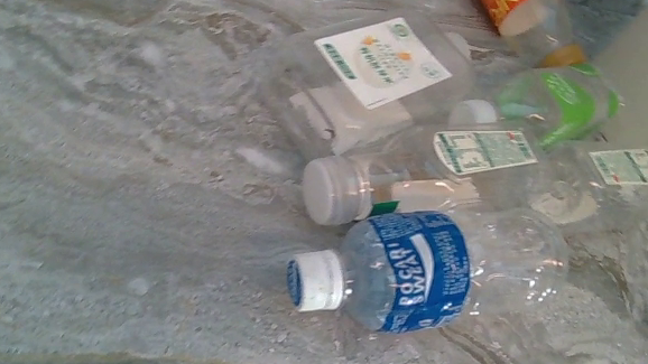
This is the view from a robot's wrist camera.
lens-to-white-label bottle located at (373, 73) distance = 289 millimetres.
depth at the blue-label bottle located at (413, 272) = 216 millimetres.
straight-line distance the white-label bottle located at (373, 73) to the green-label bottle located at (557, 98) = 150 millimetres.
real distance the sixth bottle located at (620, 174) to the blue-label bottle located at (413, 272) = 197 millimetres.
